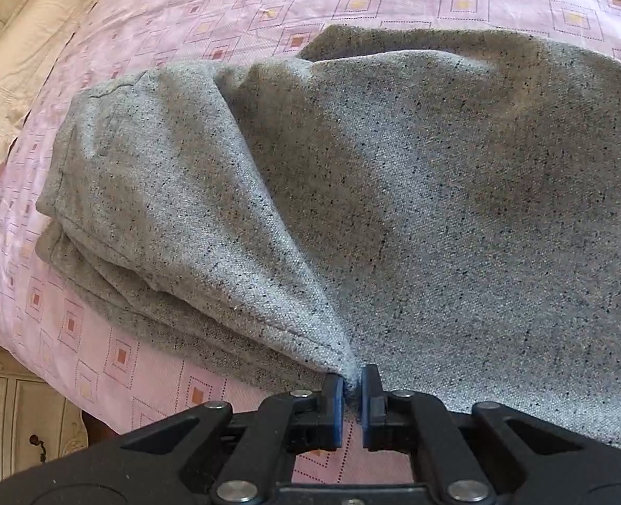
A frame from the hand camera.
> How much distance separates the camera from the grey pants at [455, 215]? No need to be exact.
0.17 metres.
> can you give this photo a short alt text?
a black gripper at a piece of speckled grey cloth lying on a pink patterned bedspread.
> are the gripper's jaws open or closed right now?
they're nearly closed, with just a narrow gap between the tips.
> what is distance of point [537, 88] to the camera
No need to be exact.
0.15 metres.
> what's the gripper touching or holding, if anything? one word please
fabric
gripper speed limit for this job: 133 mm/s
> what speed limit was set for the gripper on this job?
the gripper's speed limit is 133 mm/s.
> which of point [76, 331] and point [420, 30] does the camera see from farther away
Point [76, 331].
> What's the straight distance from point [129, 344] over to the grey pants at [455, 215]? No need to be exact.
0.23 metres.
